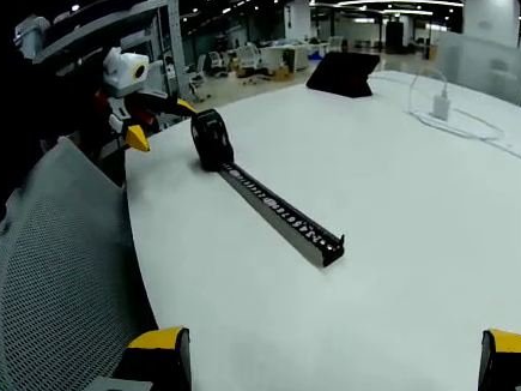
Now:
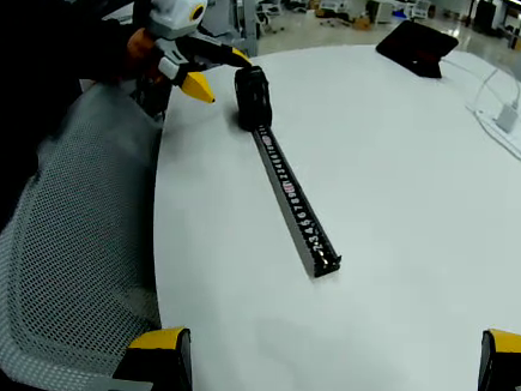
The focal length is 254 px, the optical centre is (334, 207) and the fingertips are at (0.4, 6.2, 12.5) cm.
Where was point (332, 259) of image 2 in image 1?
[336, 244]
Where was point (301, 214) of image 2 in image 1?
[290, 218]
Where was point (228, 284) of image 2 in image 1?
[234, 299]
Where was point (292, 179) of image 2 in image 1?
[271, 195]
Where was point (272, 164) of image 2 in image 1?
[247, 189]
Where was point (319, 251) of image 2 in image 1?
[319, 241]
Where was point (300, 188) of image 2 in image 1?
[281, 200]
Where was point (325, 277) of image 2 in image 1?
[333, 264]
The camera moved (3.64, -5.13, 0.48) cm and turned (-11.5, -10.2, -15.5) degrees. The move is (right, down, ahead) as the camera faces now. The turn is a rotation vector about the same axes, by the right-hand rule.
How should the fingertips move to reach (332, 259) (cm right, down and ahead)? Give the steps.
In image 1: (336, 244)
Lens distortion: small
Corrected for the turn = (336, 244) rotated by (11.5, 10.2, 15.5) degrees = (378, 199)
Shift in y = 199 - 259 = -60 px
Pixels from centre = 199 - 207 = -8 px
Depth = (focal length × move down - pixels from centre × move ahead) / shift = (254 × (-5.13) - (-8) × 0.48) / (-60) = (-1303.02 - (-3.84)) / (-60) = -1299.18 / (-60) = 21.7 cm
Right of the camera = (x - centre x) × depth / focal length = (332 - 334) × 21.7 / 254 = -0.2 cm
Down from the camera = (y - centre y) × depth / focal length = (259 - 207) × 21.7 / 254 = 4.4 cm
Offset = (right, down, depth) - fingertips = (-0.2, 4.4, 21.7) - (0.4, 6.2, 12.5) = (-0.6, -1.8, 9.2) cm
Between the fingers? no
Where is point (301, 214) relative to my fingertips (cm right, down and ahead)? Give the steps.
In image 1: (290, 218)
Lens distortion: small
Corrected for the turn = (290, 218) rotated by (11.5, 10.2, 15.5) degrees = (341, 161)
Shift in y = 161 - 214 = -53 px
Pixels from centre = 161 - 207 = -46 px
Depth = (focal length × move down - pixels from centre × move ahead) / shift = (254 × (-5.13) - (-46) × 0.48) / (-53) = (-1303.02 - (-22.08)) / (-53) = -1280.94 / (-53) = 24.2 cm
Right of the camera = (x - centre x) × depth / focal length = (301 - 334) × 24.2 / 254 = -3.1 cm
Down from the camera = (y - centre y) × depth / focal length = (214 - 207) × 24.2 / 254 = 0.7 cm
Offset = (right, down, depth) - fingertips = (-3.1, 0.7, 24.2) - (0.4, 6.2, 12.5) = (-3.5, -5.5, 11.7) cm
Between the fingers? no
